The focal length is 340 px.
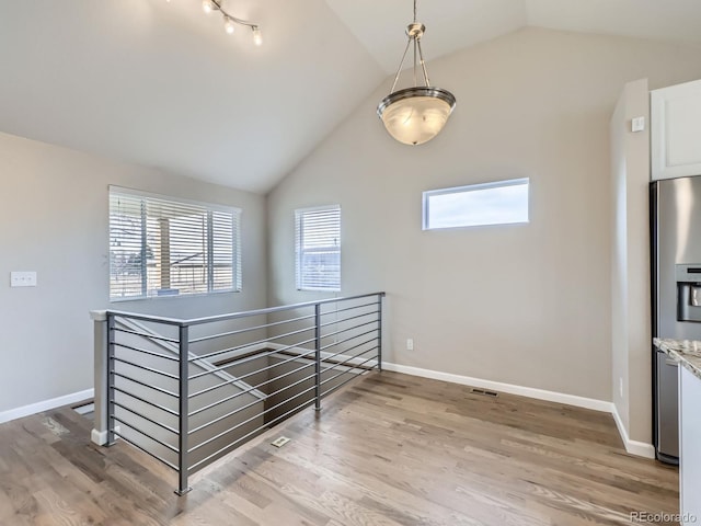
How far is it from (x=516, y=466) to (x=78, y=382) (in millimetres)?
3750

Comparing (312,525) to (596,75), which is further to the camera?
(596,75)

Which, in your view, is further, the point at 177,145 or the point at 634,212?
the point at 177,145

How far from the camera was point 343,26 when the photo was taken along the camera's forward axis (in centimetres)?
318

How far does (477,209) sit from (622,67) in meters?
1.57

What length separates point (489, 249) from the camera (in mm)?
3330

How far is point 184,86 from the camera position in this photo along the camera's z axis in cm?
296

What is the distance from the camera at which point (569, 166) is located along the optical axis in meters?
2.96

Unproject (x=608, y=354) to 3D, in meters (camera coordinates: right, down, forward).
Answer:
(2.18, 0.77, 2.84)

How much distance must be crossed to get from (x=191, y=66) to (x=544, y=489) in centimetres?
393

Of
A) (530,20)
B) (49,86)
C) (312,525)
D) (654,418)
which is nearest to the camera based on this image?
(312,525)

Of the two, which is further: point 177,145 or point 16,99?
point 177,145

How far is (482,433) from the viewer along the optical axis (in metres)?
2.50

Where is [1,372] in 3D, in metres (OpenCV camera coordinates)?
(-2.84, 0.89, 2.73)

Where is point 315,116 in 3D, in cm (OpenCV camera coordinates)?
(-41, -172, 396)

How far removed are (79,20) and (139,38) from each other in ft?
1.16

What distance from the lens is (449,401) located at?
306 centimetres

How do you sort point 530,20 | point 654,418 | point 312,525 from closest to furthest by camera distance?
point 312,525 → point 654,418 → point 530,20

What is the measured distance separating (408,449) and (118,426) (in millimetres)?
2281

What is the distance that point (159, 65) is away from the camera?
2.72 m

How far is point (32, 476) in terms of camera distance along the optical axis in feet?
6.63

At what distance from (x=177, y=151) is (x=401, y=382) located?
3417 millimetres

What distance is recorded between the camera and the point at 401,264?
382cm
